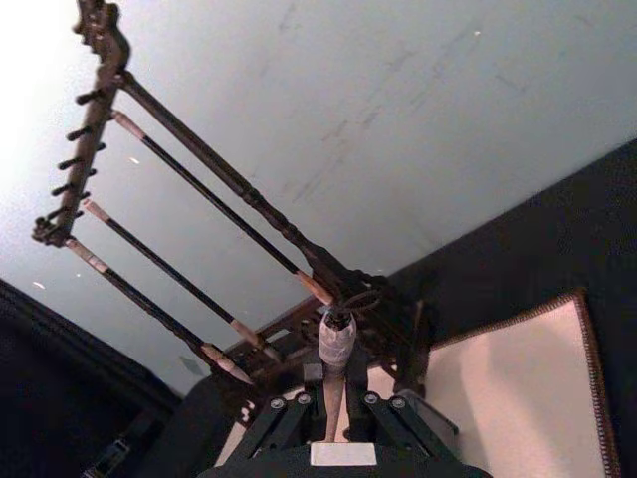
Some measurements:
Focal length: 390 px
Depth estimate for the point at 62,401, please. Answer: 37.1 inches from the camera.
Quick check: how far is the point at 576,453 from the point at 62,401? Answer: roughly 43.2 inches
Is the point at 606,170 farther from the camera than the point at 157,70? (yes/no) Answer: no
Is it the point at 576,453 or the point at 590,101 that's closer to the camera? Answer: It looks like the point at 576,453 is nearer.
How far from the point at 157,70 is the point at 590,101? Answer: Estimated: 17.2 inches.
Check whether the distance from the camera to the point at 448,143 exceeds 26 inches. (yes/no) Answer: no
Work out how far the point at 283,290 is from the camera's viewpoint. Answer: 24.7 inches or so.
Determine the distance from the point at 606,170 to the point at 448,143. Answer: Somewhere around 5.2 inches.
